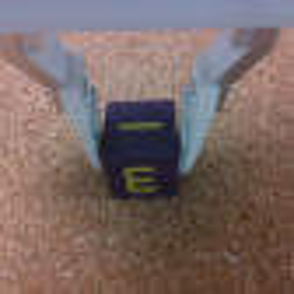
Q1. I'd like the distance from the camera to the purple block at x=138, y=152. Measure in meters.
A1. 0.168 m

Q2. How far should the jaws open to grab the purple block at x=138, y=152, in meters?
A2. 0.034 m

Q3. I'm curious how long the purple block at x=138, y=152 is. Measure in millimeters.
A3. 49 mm

